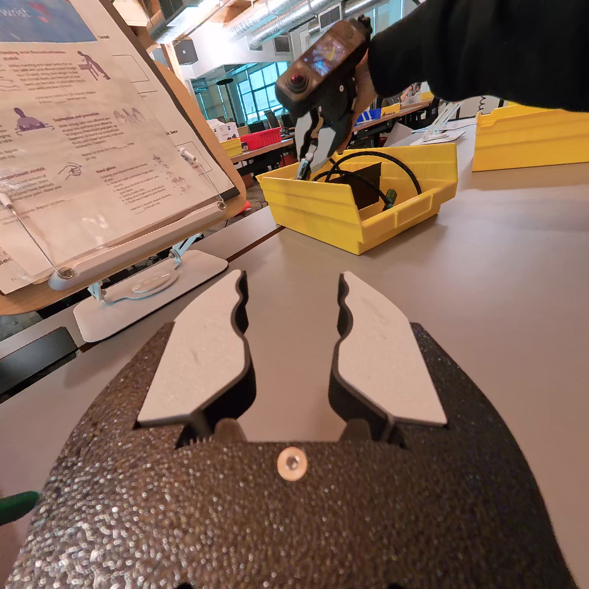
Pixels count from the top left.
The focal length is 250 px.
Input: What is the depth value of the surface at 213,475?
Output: Looks like 4.7 centimeters.
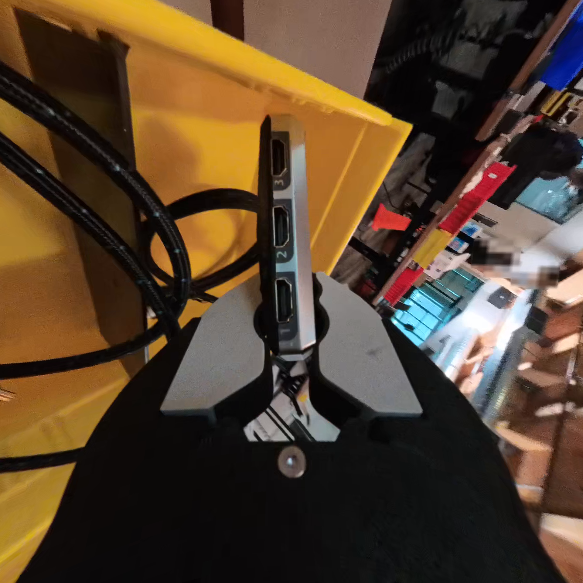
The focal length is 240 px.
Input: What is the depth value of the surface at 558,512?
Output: Looks like 250.8 centimeters.
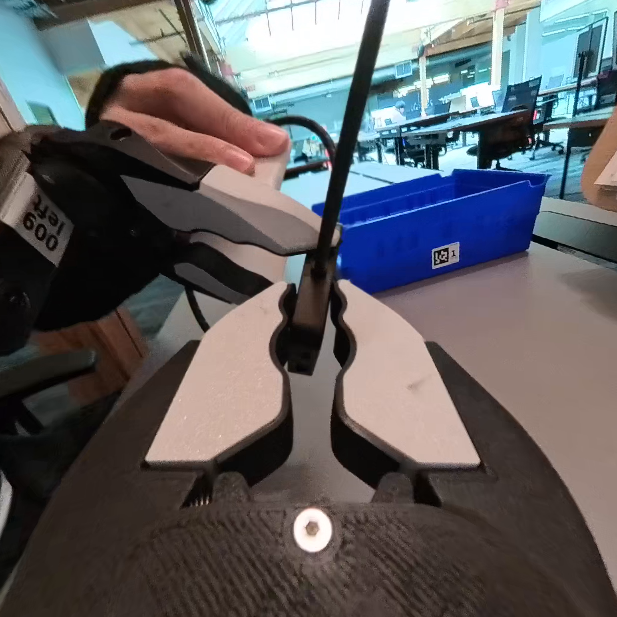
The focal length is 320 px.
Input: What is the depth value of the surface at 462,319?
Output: Looks like 35.0 centimeters.
